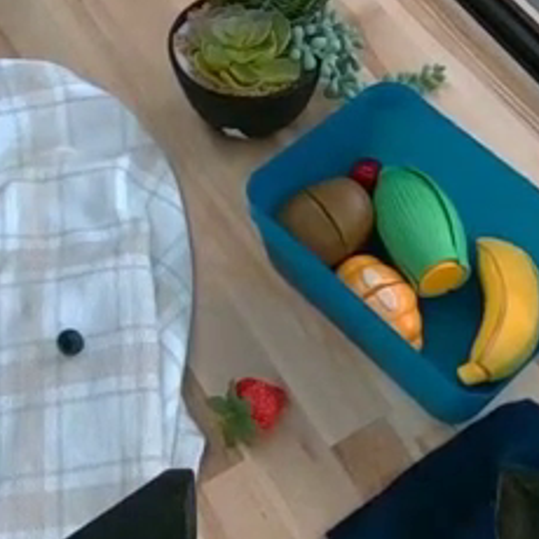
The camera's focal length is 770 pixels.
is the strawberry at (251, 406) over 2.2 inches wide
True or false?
false
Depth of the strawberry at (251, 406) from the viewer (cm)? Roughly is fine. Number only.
42
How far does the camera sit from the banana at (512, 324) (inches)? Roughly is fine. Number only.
17
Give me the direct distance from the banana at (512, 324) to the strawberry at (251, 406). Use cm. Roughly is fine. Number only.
15
